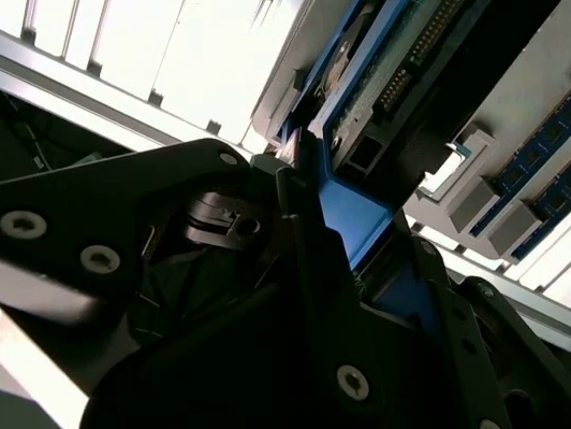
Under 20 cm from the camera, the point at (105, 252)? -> Yes.
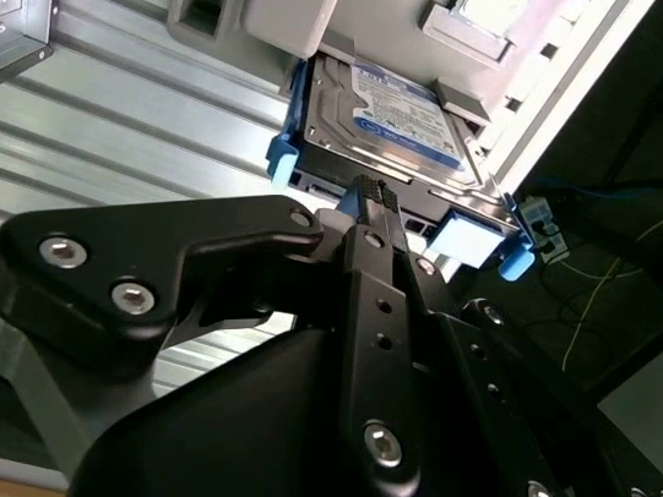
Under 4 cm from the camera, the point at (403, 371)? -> No.
